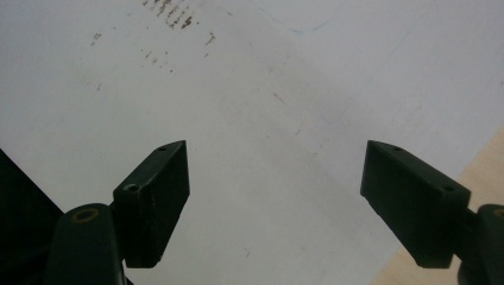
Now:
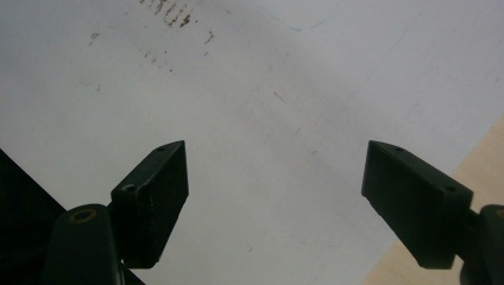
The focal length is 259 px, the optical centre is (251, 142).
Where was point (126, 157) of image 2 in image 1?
[123, 157]
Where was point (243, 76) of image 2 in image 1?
[243, 77]
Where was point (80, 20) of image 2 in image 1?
[83, 21]
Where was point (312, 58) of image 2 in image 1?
[312, 60]
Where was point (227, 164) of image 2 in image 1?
[225, 165]
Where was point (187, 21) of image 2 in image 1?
[188, 23]
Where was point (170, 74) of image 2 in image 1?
[170, 74]
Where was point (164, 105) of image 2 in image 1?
[163, 105]
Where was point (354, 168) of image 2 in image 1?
[355, 171]
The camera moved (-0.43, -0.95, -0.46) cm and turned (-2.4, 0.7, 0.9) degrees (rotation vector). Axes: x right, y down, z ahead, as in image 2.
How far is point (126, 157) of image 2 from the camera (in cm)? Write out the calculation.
Same point in image 1: (123, 157)
Lens distortion: small
Corrected for the turn = (123, 157) rotated by (2.4, -0.7, -0.9) degrees = (119, 148)
Shift in y = 148 - 157 = -9 px, too small to triangulate
Depth by eye ≈ 27.1 cm
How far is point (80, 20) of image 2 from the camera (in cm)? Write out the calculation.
Same point in image 1: (83, 21)
Lens distortion: small
Corrected for the turn = (83, 21) rotated by (2.4, -0.7, -0.9) degrees = (73, 9)
Shift in y = 9 - 20 = -11 px
Pixels from centre = 9 - 142 = -133 px
Depth = (focal length · move down - pixels from centre · move ahead) / shift = (259 · (-0.95) - (-133) · (-0.46)) / (-11) = (-246.05 - 61.18) / (-11) = -307.23 / (-11) = 27.9 cm
